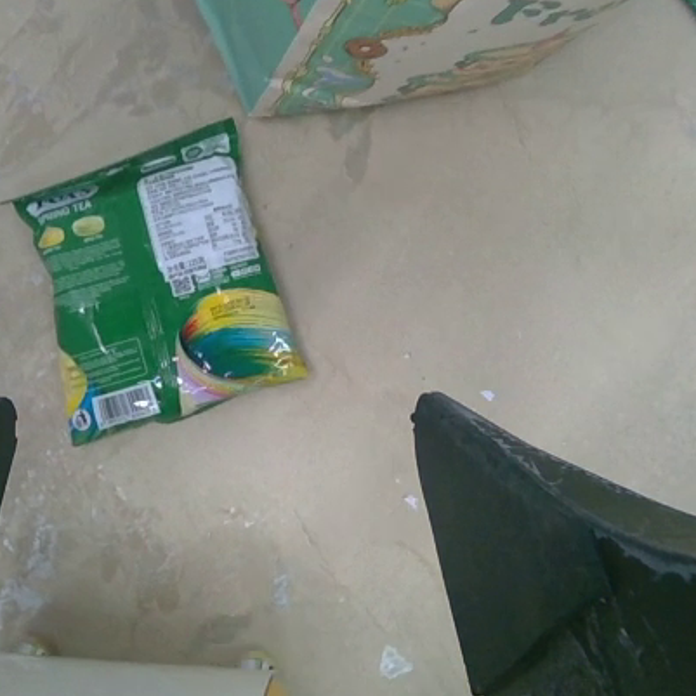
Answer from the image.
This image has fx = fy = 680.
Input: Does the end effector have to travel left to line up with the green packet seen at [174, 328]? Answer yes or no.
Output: yes
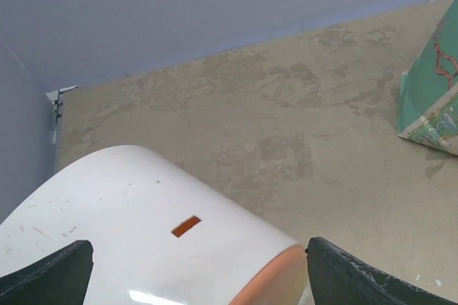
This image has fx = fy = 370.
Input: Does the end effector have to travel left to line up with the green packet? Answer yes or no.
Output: no
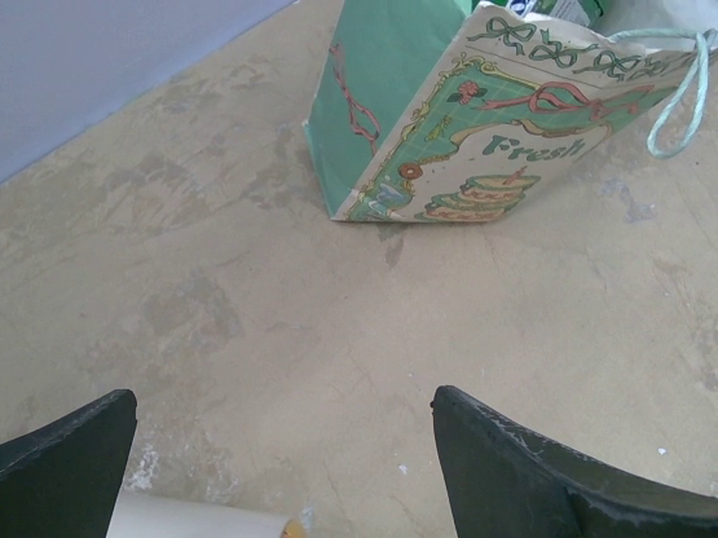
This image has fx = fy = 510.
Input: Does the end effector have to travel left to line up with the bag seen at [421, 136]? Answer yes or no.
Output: no
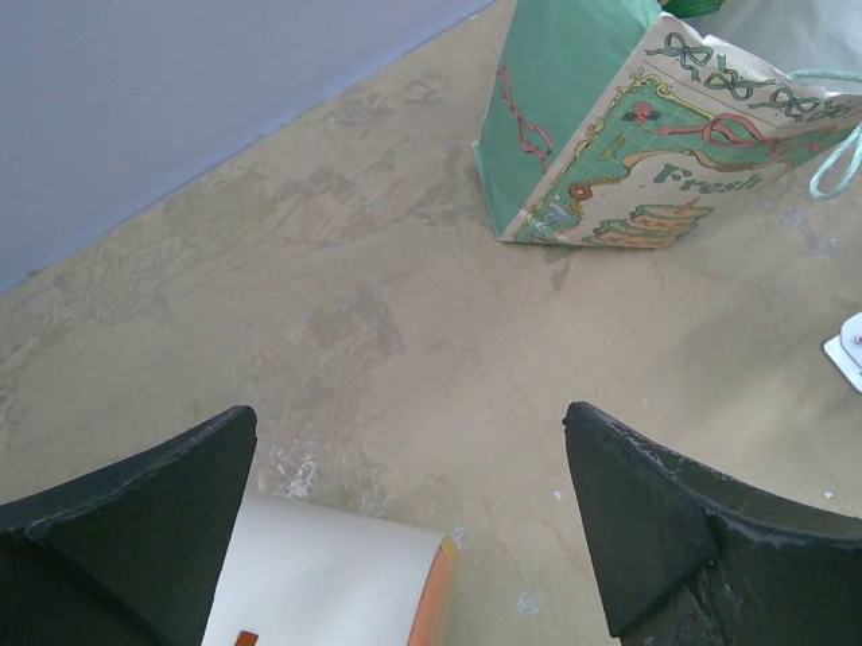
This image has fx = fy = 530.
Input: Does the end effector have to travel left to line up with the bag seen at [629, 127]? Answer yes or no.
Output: no
